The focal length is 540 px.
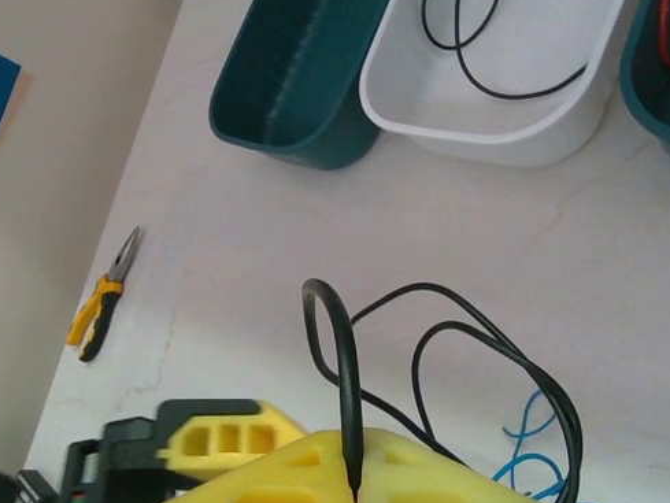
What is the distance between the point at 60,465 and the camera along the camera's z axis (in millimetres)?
583

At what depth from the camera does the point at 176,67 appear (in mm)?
689

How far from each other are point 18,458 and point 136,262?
31.7 centimetres

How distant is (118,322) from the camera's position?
59.7 cm

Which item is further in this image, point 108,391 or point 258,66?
point 108,391

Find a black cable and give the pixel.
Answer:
[348,391]

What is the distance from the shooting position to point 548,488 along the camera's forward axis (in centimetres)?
29.0

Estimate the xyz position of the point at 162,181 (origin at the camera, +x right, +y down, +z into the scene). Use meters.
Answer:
(-0.199, -0.080, 0.629)

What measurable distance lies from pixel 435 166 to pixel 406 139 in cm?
4.0

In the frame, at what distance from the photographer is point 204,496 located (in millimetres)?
68

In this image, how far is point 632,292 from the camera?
0.30 m

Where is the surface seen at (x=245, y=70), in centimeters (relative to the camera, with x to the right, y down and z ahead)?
(-8.2, -16.7, 50.6)

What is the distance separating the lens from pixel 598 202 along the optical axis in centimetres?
32.2

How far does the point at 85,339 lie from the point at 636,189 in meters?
0.58

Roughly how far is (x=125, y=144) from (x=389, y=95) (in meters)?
0.50

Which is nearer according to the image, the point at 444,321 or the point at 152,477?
the point at 152,477

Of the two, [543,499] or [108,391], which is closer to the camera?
[543,499]

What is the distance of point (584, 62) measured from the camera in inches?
13.81
